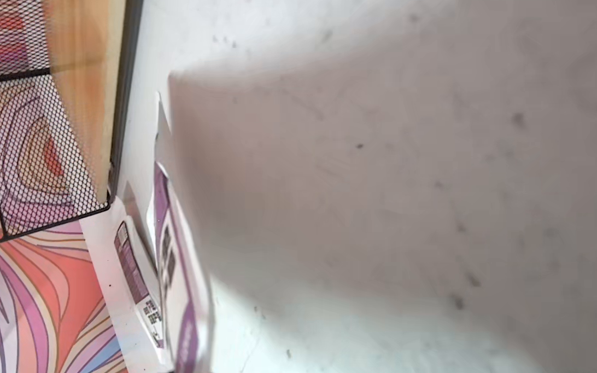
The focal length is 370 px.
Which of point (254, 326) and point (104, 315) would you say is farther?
point (104, 315)

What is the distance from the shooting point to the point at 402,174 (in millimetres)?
87

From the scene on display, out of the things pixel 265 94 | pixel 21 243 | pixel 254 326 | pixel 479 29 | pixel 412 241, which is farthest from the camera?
pixel 21 243

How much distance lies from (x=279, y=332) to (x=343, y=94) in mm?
93

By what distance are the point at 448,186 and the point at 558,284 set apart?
2.1 cm

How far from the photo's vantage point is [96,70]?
0.643 ft

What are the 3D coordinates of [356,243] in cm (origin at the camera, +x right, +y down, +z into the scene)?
(1.3, 1.4, 10.3)

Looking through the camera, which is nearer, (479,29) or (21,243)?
(479,29)

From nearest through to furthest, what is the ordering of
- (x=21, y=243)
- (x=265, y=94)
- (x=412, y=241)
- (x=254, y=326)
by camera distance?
(x=412, y=241) → (x=265, y=94) → (x=254, y=326) → (x=21, y=243)

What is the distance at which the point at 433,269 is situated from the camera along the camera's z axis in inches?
3.50

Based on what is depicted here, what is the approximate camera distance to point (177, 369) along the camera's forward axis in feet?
0.28

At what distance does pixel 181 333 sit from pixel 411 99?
0.07 metres

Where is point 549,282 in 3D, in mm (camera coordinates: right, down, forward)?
(39, 15, 74)

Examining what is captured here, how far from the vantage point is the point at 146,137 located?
0.676 feet

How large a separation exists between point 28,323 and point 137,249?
0.54 metres

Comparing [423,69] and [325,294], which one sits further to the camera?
[325,294]

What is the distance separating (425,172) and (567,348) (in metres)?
0.03

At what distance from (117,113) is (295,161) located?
0.16m

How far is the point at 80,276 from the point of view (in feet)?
2.11

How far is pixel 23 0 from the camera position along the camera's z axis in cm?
51.8

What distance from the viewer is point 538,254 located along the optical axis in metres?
0.07

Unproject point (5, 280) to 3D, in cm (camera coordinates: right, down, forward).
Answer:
(-54.4, 16.7, 56.8)

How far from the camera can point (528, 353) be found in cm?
8.0
